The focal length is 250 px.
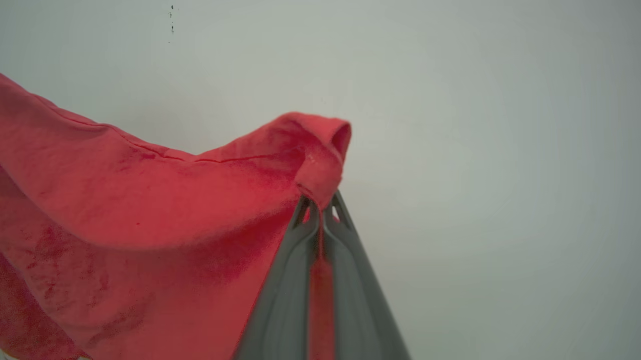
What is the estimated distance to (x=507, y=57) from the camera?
0.331m

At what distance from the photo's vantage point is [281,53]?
40.3 cm

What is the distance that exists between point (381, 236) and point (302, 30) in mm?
354

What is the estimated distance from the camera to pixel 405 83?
1.193 feet

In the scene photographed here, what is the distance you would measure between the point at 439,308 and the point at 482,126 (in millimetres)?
287

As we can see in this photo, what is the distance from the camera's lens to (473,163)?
0.351 m

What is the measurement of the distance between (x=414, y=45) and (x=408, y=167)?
0.588 ft

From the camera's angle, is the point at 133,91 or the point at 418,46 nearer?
the point at 418,46

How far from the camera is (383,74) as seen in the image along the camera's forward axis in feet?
1.213

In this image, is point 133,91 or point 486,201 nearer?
point 486,201

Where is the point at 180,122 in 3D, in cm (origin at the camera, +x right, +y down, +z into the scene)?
(-26.0, -10.3, 45.9)

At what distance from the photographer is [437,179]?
1.204 feet

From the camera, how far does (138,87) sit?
0.461 metres

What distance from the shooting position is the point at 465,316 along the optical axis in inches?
14.87

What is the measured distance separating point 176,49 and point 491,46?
0.510 metres

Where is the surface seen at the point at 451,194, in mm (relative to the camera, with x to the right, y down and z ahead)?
(198, 26, 365)

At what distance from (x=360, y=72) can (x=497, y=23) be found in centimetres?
19.7

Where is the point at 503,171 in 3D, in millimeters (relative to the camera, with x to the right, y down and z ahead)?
(262, -7, 342)

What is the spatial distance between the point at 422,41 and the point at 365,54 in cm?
8.3

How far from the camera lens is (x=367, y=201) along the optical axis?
1.306ft

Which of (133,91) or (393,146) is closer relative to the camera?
(393,146)
